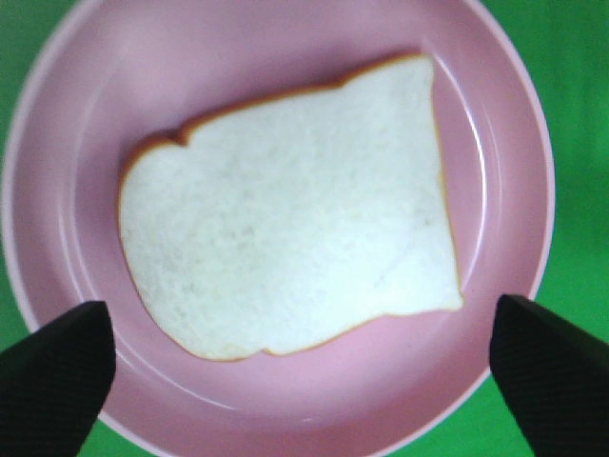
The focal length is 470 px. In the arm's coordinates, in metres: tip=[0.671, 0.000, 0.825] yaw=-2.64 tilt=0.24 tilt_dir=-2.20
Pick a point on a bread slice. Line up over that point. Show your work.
Bread slice: pixel (288, 228)
Where the gripper would land: (262, 243)
Error right in the picture ≈ 0.011 m
Error up in the picture ≈ 0.005 m
Picture right, in the arm's axes = (cos(yaw), sin(yaw)) = (cos(-2.64), sin(-2.64)) = (-0.877, -0.481)
Picture up, in the arm's axes = (-sin(yaw), cos(yaw)) = (0.481, -0.877)
Move = error right · picture right + error up · picture up = 0.011 · (-0.877, -0.481) + 0.005 · (0.481, -0.877) = (-0.007, -0.010) m
Target = tip + move = (0.671, 0.000) + (-0.007, -0.010) = (0.664, -0.010) m
Length of the move = √((-0.007)² + (-0.010)²) = 0.012 m
Already lined up (within 0.02 m)? 0.012 < 0.02, so yes
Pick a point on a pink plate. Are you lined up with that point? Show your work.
Pink plate: pixel (126, 70)
Where the gripper would land: (262, 243)
Error right in the picture ≈ -0.047 m
Error up in the picture ≈ 0.064 m
Picture right, in the arm's axes = (cos(yaw), sin(yaw)) = (cos(-2.64), sin(-2.64)) = (-0.877, -0.481)
Picture up, in the arm's axes = (-sin(yaw), cos(yaw)) = (0.481, -0.877)
Move = error right · picture right + error up · picture up = -0.047 · (-0.877, -0.481) + 0.064 · (0.481, -0.877) = (0.072, -0.034) m
Target = tip + move = (0.671, 0.000) + (0.072, -0.034) = (0.743, -0.034) m
Length of the move = √(0.072² + (-0.034)²) = 0.080 m
Lined up (within 0.02 m)? 0.080 ≥ 0.02, so no
